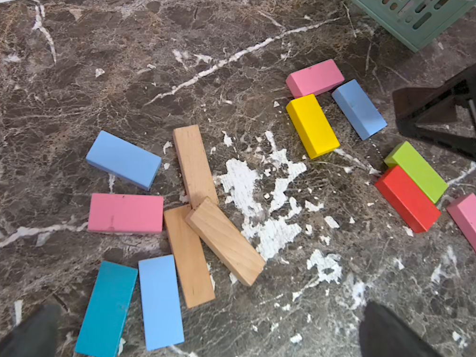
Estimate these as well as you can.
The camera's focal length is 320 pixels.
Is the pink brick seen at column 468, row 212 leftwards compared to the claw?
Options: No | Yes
No
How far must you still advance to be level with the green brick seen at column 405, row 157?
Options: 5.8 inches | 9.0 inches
9.0 inches
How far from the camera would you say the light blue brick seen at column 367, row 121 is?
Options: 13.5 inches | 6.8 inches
13.5 inches
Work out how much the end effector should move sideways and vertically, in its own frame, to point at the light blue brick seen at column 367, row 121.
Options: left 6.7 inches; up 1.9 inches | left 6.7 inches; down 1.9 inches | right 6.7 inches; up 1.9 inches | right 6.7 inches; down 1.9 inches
right 6.7 inches; down 1.9 inches
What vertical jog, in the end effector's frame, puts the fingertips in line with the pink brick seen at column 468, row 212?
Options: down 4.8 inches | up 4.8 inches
down 4.8 inches
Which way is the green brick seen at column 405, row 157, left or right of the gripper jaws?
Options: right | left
right
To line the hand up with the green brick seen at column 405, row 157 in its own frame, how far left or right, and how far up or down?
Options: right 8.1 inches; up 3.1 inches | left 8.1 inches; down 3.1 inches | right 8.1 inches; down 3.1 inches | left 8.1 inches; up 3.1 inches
right 8.1 inches; down 3.1 inches
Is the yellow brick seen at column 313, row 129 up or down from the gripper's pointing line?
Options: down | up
down
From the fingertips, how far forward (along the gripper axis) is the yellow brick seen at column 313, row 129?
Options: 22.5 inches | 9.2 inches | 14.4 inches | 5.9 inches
9.2 inches
